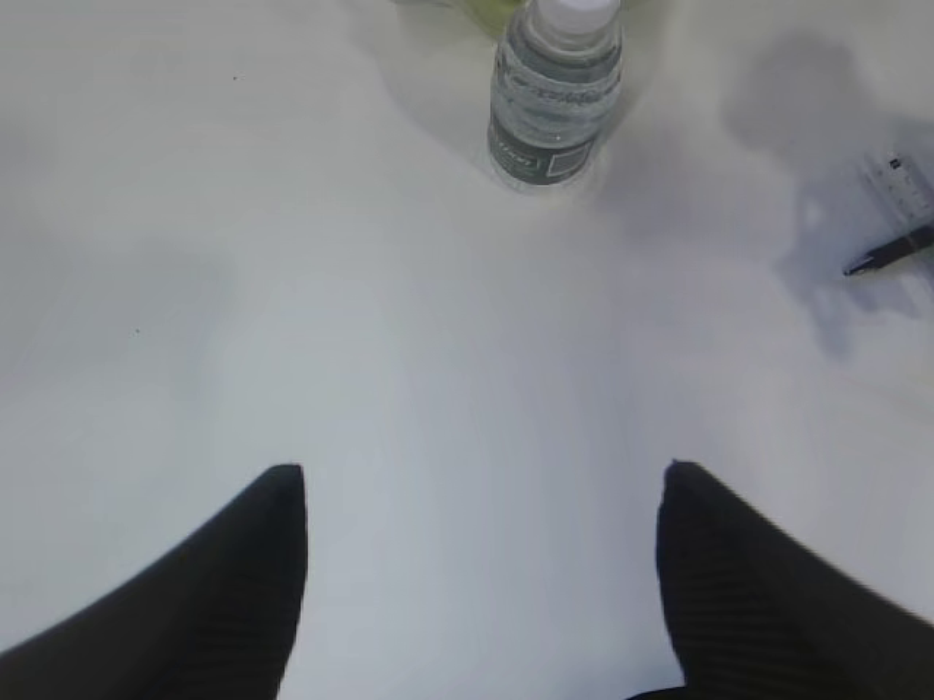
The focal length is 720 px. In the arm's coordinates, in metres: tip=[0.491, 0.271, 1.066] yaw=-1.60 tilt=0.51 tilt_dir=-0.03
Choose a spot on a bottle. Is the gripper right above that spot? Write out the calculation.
Bottle: pixel (559, 54)
Where the gripper would land: (473, 457)
Error right in the picture ≈ 0.032 m
Error up in the picture ≈ 0.166 m
Picture right, in the arm's axes = (cos(yaw), sin(yaw)) = (cos(-1.60), sin(-1.60)) = (-0.029, -1.000)
Picture up, in the arm's axes = (-sin(yaw), cos(yaw)) = (1.000, -0.029)
Move = error right × picture right + error up × picture up = 0.032 × (-0.029, -1.000) + 0.166 × (1.000, -0.029) = (0.165, -0.037) m
New position = tip + move = (0.491, 0.271) + (0.165, -0.037) = (0.656, 0.234) m
Distance to move = √(0.165² + (-0.037)²) = 0.169 m
Lined up (within 0.02 m)? 0.169 ≥ 0.02, so no
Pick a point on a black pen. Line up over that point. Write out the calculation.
Black pen: pixel (883, 255)
Where the gripper would land: (473, 457)
Error right in the picture ≈ 0.237 m
Error up in the picture ≈ 0.119 m
Picture right, in the arm's axes = (cos(yaw), sin(yaw)) = (cos(-1.60), sin(-1.60)) = (-0.029, -1.000)
Picture up, in the arm's axes = (-sin(yaw), cos(yaw)) = (1.000, -0.029)
Move = error right × picture right + error up × picture up = 0.237 × (-0.029, -1.000) + 0.119 × (1.000, -0.029) = (0.112, -0.240) m
New position = tip + move = (0.491, 0.271) + (0.112, -0.240) = (0.603, 0.031) m
Distance to move = √(0.112² + (-0.240)²) = 0.265 m
Already lined up (within 0.02 m)? 0.265 ≥ 0.02, so no
